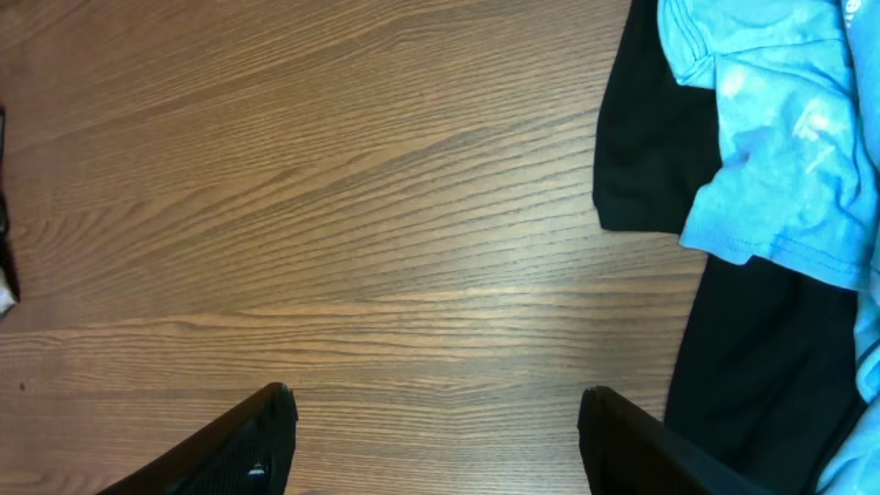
From the fingertips, the distance to the black cloth located at (765,406) comes to 27.9 cm.
From the fingertips, the distance to the black fabric located at (657,156) comes to 25.7 cm.
